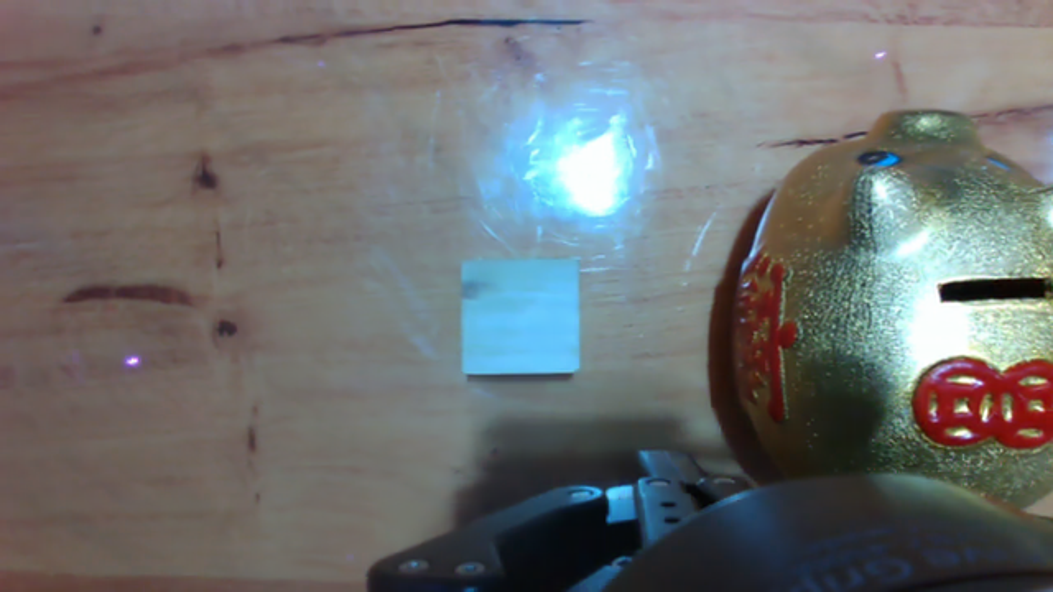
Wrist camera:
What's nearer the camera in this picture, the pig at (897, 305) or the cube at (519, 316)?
Comparing how far the pig at (897, 305) and the cube at (519, 316) are from the camera, the nearer is the pig.
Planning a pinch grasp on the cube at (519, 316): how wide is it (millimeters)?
The cube at (519, 316) measures 50mm across.
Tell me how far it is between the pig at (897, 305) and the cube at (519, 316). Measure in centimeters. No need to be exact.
The actual distance between the pig at (897, 305) and the cube at (519, 316) is close to 14cm.
